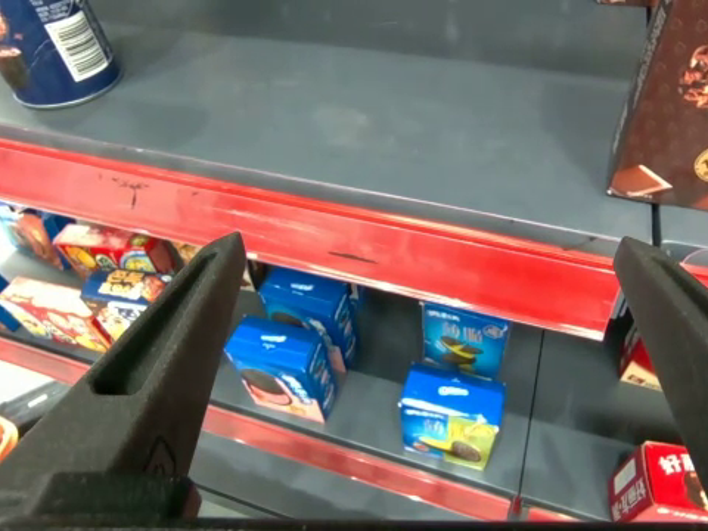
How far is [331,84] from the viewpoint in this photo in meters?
0.313

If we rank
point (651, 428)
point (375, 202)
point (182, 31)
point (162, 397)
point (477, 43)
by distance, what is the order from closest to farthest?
1. point (162, 397)
2. point (375, 202)
3. point (477, 43)
4. point (182, 31)
5. point (651, 428)

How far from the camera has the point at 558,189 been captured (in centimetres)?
22.6

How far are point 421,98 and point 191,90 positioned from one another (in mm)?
152

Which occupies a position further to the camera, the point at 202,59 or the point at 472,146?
the point at 202,59

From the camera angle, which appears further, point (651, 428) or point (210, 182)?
point (651, 428)

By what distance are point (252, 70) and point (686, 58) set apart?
264 millimetres

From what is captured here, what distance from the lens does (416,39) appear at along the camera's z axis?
1.128 feet

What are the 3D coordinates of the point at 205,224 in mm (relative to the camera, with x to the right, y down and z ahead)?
(-82, -23, 279)

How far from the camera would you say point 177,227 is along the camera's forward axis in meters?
0.289

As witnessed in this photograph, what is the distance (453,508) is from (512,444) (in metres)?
0.102

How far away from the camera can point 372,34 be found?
0.355 metres

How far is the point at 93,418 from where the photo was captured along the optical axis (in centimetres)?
7.4

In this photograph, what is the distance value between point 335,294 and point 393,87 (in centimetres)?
28.1

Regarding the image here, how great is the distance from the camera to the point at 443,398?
0.455 m

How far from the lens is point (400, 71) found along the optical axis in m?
0.316

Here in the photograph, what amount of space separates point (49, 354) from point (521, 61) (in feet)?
2.316

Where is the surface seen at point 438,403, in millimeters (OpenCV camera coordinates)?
(82, 131, 454)

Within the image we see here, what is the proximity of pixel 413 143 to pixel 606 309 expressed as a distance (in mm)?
131

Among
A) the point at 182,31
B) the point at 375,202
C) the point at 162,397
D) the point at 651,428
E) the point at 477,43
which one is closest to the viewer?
the point at 162,397

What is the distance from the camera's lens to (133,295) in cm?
54.7

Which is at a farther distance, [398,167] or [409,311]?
[409,311]

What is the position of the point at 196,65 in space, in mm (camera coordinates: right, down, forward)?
(-109, -141, 349)
